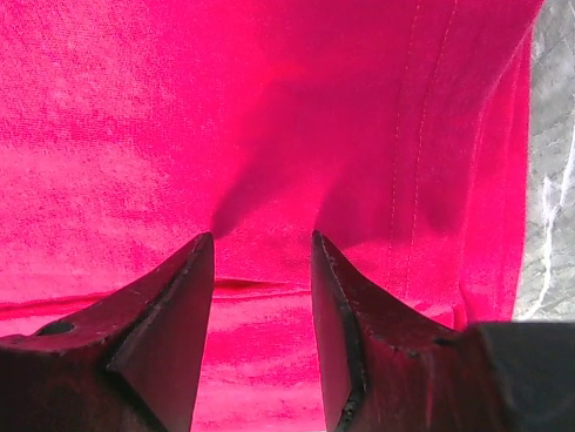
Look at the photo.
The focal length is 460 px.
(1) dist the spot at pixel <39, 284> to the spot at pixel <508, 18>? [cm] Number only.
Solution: 18.0
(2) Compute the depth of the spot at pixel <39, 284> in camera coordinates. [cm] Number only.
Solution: 17.7
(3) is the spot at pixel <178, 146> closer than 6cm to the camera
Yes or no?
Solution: No.
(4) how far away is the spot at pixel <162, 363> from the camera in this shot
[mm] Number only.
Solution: 88
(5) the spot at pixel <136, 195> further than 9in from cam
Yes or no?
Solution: No.
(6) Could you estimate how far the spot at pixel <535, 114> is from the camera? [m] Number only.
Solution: 0.125
